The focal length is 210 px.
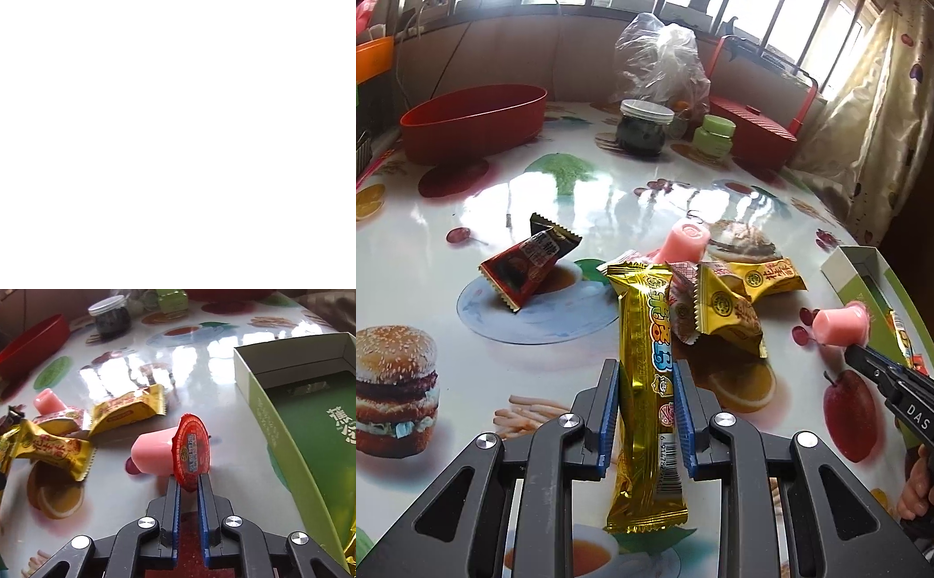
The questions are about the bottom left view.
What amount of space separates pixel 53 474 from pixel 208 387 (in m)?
0.17

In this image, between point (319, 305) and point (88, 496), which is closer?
point (88, 496)

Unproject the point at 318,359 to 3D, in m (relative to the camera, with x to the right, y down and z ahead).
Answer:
(0.152, -0.079, 0.184)

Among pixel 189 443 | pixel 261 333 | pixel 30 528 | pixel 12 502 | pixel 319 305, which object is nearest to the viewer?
pixel 189 443

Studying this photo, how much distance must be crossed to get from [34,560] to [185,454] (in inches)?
6.15

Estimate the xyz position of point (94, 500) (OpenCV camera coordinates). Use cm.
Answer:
(-6.5, 5.2, 15.0)

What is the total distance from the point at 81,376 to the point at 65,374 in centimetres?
4.7

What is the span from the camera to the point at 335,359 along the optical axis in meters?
0.18

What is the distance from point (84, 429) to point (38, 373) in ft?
0.84

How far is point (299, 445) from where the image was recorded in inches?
5.47

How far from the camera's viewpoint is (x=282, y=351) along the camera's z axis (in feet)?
0.57

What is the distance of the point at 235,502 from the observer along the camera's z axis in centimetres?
12.9

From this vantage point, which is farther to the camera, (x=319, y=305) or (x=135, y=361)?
(x=319, y=305)

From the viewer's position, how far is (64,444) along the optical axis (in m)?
0.17

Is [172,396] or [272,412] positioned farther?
[172,396]

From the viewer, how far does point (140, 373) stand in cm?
24.0

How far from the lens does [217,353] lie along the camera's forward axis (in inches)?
9.22

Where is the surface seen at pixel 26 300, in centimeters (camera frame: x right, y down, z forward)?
(-49.0, -41.5, 45.0)

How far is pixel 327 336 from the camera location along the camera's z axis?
6.45 inches

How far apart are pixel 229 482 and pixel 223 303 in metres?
0.35

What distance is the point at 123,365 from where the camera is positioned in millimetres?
261

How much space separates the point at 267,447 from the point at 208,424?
52mm

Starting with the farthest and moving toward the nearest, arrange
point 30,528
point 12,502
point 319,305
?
point 319,305 > point 12,502 > point 30,528
